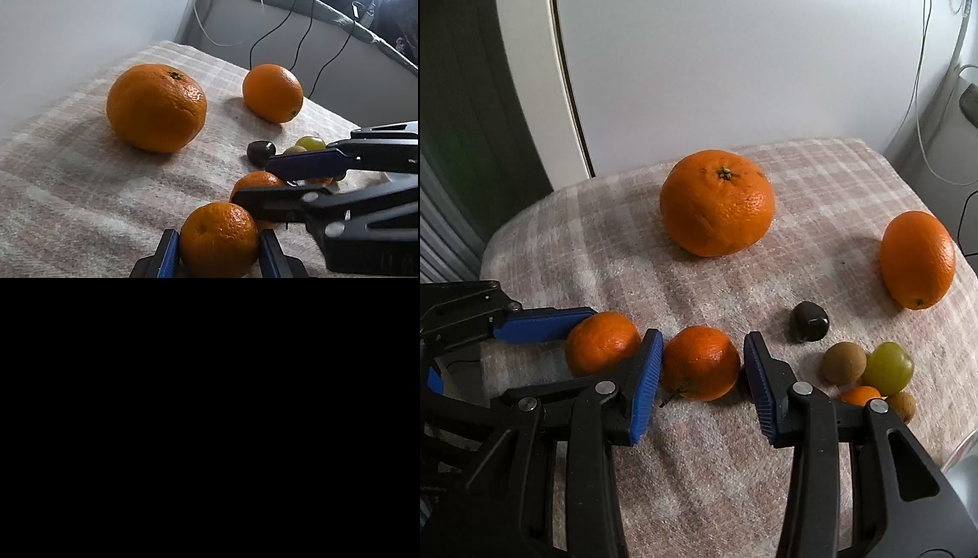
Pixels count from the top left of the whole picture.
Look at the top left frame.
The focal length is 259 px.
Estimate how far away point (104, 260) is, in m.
0.115
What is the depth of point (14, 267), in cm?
9.2
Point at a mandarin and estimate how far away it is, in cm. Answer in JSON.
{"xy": [218, 241], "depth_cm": 10.9}
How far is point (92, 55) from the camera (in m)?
0.248
